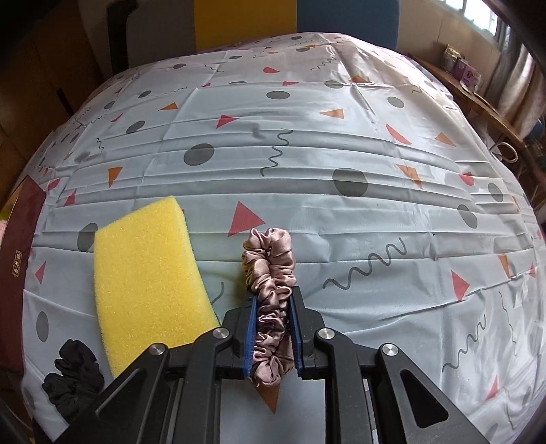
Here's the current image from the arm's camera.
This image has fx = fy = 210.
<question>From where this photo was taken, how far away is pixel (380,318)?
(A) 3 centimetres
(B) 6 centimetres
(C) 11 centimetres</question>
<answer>C</answer>
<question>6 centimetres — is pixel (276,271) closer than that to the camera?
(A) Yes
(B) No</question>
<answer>B</answer>
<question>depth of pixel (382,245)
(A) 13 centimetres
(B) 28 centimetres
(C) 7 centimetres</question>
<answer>A</answer>
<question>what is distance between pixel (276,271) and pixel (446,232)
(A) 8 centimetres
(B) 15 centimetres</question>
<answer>B</answer>
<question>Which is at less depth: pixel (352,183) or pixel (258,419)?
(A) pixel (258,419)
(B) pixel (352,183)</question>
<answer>A</answer>
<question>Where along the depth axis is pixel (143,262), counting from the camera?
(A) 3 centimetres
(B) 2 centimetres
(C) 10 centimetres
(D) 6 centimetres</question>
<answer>C</answer>
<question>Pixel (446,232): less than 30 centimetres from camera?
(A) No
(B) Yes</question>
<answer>B</answer>
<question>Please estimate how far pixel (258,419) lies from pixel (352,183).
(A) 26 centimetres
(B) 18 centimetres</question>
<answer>B</answer>
